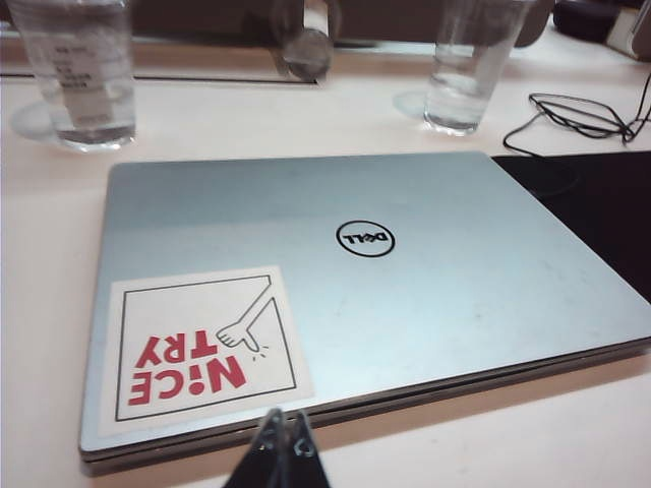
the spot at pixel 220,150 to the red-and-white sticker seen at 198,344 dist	24cm
